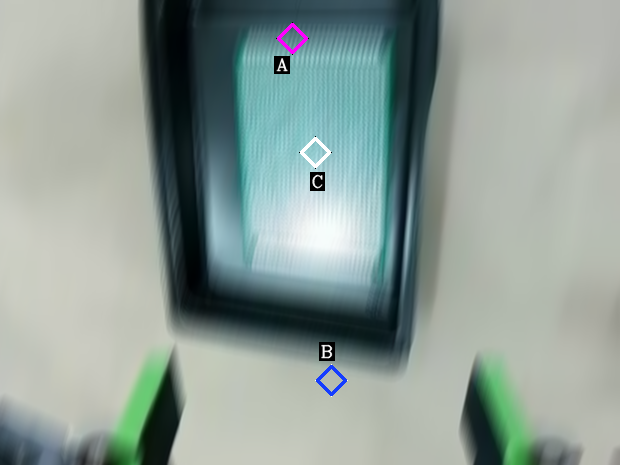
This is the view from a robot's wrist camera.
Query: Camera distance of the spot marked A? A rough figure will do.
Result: About 0.25 metres.
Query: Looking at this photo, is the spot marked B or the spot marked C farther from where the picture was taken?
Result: The spot marked B.
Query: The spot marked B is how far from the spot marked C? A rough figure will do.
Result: About 0.14 metres.
